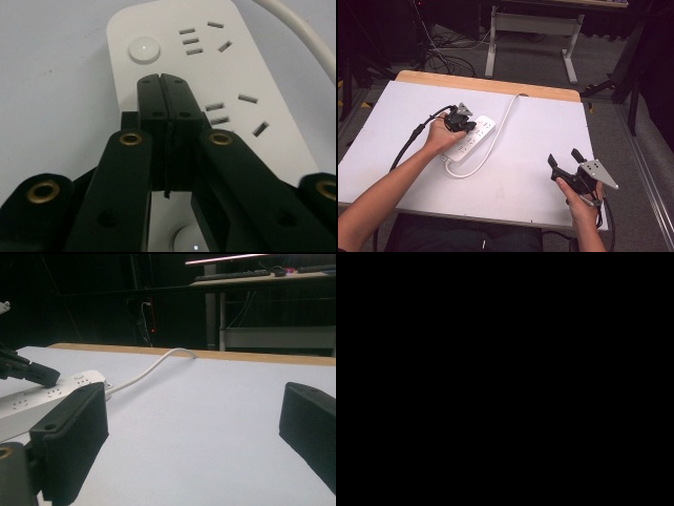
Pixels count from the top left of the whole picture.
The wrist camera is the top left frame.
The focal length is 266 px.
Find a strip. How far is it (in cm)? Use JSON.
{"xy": [223, 69], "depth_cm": 12.1}
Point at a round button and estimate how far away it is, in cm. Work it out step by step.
Location: (143, 49)
Edge pixels: (128, 50), (159, 50)
Size in the image = 159 - 128 = 31 px
Physical size ≈ 1.5 cm
Distance = focal length × physical size / size in the image = 266 × 1.5 / 31 = 12.9 cm
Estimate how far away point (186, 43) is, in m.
0.132
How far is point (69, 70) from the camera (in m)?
0.169
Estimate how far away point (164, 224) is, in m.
0.085
